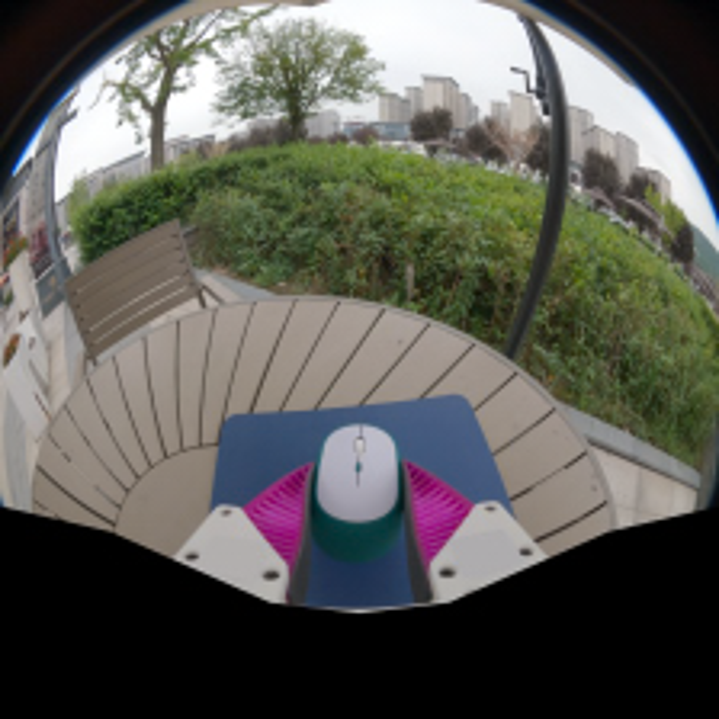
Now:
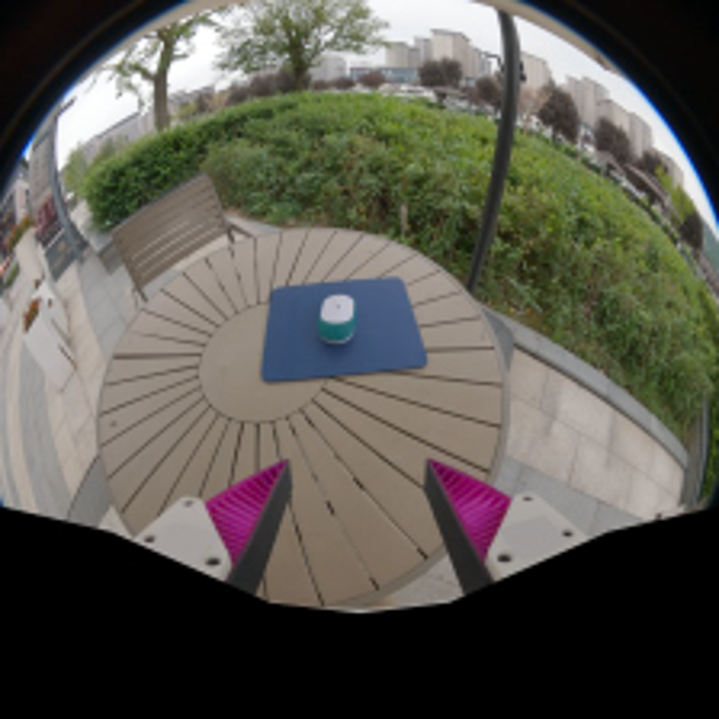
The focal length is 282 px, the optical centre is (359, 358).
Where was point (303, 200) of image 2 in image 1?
[295, 260]
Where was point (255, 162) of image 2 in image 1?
[244, 214]
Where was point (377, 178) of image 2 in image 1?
[378, 233]
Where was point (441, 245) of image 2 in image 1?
[455, 312]
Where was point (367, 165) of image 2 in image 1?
[368, 218]
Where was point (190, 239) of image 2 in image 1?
[152, 301]
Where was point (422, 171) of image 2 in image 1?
[431, 224]
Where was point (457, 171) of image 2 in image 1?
[472, 222]
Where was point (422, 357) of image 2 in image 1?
hidden
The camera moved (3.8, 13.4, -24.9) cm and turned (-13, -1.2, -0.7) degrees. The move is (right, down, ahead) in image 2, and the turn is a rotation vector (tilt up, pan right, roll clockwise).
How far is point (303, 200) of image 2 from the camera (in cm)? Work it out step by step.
Match in image 1: (295, 260)
Lens distortion: too large to triangulate
Depth ~ 198.7 cm
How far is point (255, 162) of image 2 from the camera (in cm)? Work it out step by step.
Match in image 1: (244, 214)
Lens distortion: too large to triangulate
Depth ~ 182.6 cm
